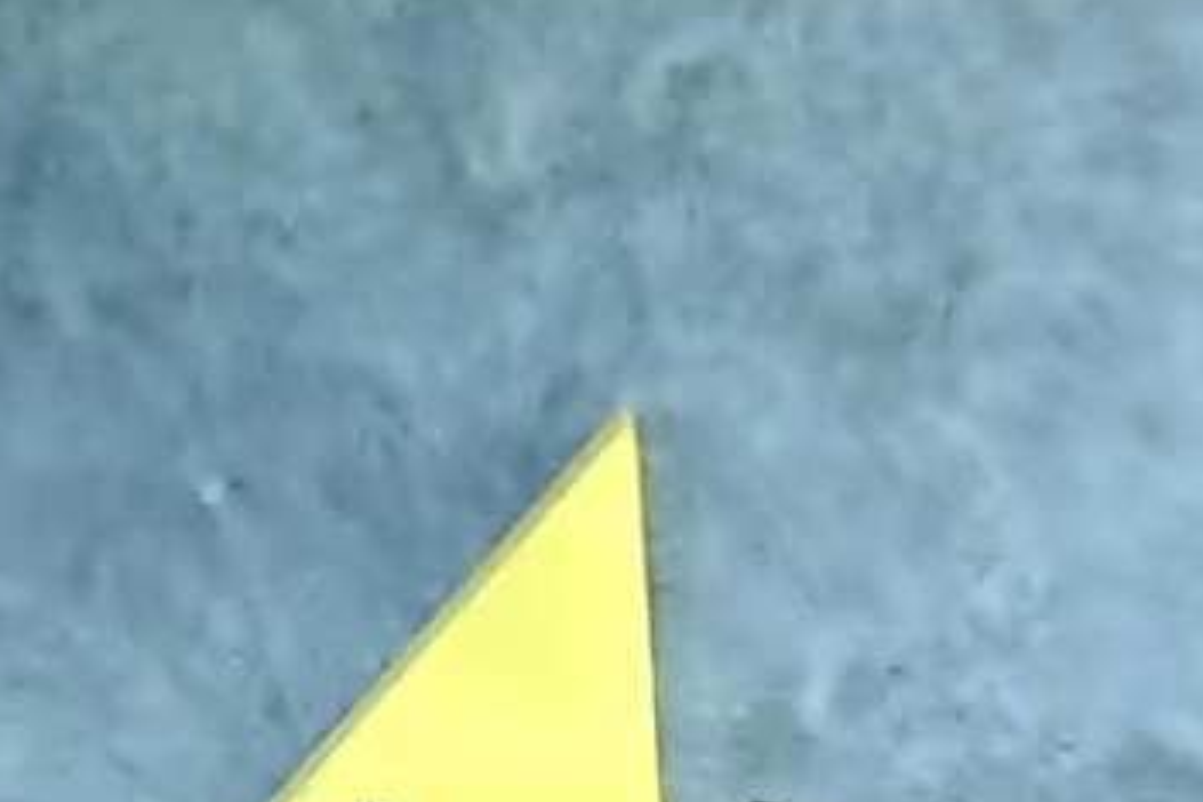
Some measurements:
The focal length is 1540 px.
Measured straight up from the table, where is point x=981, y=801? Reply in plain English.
Relative to the table, the height of point x=981, y=801 is 0.0 inches.
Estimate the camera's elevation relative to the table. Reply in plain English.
The lens's height over the table is 5.5 inches.
